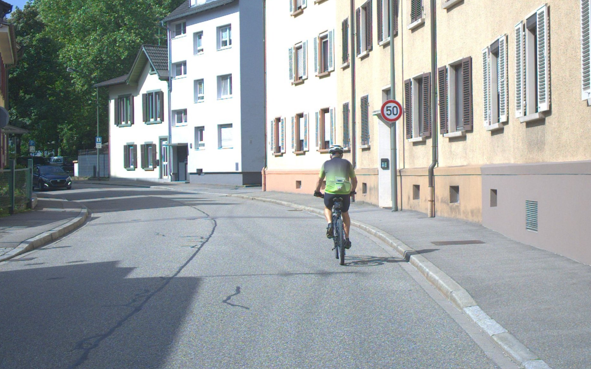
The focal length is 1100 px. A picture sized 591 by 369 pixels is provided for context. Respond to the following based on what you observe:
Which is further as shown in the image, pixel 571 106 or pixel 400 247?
pixel 400 247

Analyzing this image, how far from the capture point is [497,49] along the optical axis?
69.4 feet

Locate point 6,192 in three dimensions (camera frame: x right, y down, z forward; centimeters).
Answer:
(-762, 20, 2895)

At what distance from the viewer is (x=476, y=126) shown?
2271 centimetres

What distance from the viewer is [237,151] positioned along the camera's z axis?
62.4 meters

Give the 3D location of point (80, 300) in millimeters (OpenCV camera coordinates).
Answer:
(-2463, 1326, 12603)

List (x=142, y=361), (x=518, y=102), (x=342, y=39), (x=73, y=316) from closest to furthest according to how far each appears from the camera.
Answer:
1. (x=142, y=361)
2. (x=73, y=316)
3. (x=518, y=102)
4. (x=342, y=39)

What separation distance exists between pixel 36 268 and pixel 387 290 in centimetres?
683

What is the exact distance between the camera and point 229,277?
14771 millimetres

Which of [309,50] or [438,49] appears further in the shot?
[309,50]

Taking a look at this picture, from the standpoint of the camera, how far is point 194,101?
67013 millimetres

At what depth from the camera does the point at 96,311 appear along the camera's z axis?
11.5m

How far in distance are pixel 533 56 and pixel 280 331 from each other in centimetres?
898

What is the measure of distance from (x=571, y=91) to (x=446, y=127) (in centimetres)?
1049

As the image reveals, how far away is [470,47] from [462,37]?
29.7 inches

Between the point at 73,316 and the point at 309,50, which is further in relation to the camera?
the point at 309,50

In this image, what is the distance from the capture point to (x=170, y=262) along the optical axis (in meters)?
16.9

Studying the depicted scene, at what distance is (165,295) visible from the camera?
12.7 m

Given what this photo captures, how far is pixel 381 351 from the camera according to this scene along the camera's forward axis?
9060 mm

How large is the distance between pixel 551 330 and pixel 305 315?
2.53 meters

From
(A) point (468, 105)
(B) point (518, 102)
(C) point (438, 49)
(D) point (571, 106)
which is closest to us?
(D) point (571, 106)

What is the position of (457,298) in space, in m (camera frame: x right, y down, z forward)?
(1.78, 1.24, 12.03)

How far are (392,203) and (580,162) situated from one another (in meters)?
17.4
